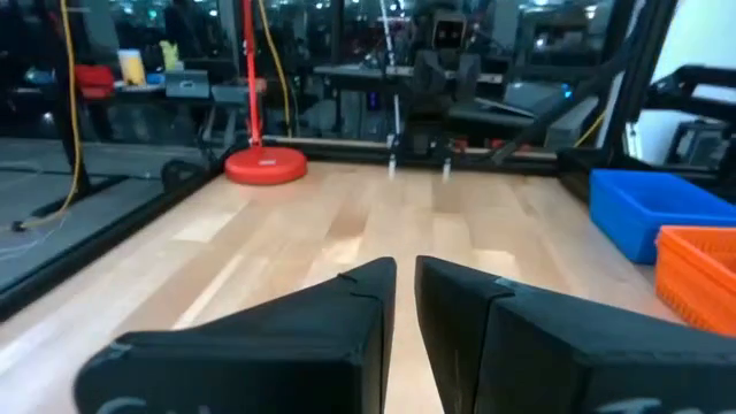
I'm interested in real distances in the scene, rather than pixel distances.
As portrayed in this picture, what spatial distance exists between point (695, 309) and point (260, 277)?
42.6 centimetres

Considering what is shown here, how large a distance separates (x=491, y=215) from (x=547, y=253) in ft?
0.37

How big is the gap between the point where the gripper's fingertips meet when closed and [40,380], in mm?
325

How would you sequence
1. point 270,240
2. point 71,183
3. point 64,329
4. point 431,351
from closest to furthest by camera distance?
1. point 431,351
2. point 64,329
3. point 270,240
4. point 71,183

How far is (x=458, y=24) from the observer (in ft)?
1.94

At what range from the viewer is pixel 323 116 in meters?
3.25

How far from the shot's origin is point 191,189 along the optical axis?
23.20 inches

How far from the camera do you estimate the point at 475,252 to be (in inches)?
18.28

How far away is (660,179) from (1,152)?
13.364 feet

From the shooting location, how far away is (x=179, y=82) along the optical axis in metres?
1.75

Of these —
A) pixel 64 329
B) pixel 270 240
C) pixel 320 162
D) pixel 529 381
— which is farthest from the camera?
pixel 320 162

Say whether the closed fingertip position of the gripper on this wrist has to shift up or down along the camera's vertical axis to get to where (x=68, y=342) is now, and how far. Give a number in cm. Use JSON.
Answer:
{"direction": "down", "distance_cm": 9.2}

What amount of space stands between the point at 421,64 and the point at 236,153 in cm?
37.6

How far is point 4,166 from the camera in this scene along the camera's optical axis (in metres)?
2.62

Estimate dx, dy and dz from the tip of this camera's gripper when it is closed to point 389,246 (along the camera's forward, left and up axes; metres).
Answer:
(0.359, -0.013, -0.027)

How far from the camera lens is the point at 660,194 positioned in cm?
52.8

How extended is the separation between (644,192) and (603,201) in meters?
0.08

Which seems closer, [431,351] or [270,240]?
[431,351]

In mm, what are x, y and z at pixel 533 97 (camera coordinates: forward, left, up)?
(945, -413, 289)

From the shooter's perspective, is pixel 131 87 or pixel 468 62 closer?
pixel 468 62

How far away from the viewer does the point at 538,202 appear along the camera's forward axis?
0.61 meters

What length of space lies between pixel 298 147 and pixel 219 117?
1.87 meters

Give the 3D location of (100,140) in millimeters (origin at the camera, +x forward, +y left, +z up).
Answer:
(3188, 2344, 601)

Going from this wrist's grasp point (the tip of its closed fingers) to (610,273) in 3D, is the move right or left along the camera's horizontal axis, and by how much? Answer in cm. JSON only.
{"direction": "right", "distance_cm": 27.0}

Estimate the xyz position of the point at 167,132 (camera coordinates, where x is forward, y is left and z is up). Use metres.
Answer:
(3.133, 1.729, 0.657)

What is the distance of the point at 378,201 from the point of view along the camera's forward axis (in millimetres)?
594

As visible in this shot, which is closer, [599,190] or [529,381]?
[529,381]
